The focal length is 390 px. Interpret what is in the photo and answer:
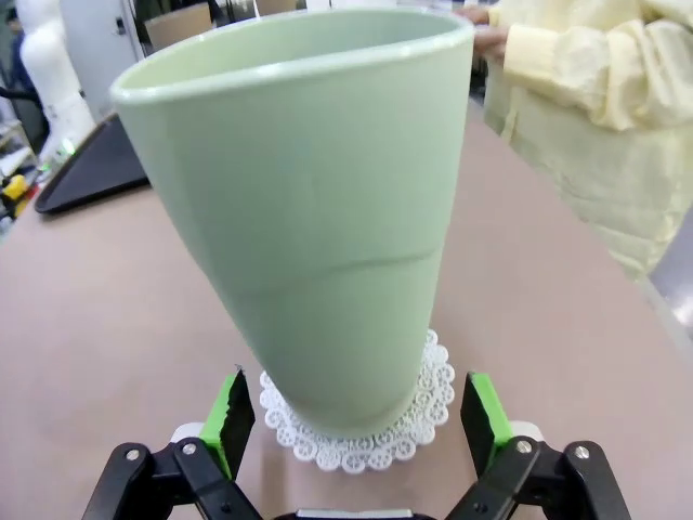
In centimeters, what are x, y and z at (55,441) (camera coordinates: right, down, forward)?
(-17.5, 10.1, 17.2)

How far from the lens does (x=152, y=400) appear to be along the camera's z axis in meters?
0.191

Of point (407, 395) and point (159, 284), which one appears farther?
point (159, 284)

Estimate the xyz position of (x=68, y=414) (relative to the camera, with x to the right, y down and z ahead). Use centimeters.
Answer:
(-17.1, 8.7, 18.5)

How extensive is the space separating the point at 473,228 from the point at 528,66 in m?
0.288

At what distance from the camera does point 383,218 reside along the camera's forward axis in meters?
0.076

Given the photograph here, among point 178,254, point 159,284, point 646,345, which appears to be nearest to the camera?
point 646,345

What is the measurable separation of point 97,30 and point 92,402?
4.576 meters

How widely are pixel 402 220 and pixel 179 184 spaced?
45mm

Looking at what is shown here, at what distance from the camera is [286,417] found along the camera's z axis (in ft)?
0.592

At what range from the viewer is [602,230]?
49.9cm

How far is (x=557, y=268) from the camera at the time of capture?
9.07 inches

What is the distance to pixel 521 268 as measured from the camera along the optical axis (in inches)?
9.21

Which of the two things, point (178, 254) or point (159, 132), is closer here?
point (159, 132)

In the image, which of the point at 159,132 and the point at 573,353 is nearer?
the point at 159,132

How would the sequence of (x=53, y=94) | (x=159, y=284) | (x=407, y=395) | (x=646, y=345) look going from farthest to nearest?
1. (x=53, y=94)
2. (x=159, y=284)
3. (x=646, y=345)
4. (x=407, y=395)

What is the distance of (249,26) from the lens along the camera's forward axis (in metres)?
0.108

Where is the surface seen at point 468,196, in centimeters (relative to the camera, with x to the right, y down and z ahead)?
(9.4, -6.0, 29.4)

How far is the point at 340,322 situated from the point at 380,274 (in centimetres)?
1.7

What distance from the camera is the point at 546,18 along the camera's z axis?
0.408m

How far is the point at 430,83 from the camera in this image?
61 mm

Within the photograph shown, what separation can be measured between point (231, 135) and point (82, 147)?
2.022 ft

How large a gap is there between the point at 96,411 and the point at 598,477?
0.239 m
